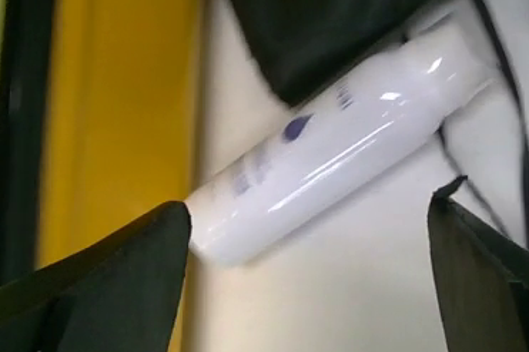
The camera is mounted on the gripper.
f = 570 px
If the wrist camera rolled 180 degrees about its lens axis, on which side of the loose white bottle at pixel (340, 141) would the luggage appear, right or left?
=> right
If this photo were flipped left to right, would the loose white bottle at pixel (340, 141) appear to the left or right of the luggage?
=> left
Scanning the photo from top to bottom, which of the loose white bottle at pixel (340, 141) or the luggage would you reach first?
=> the luggage
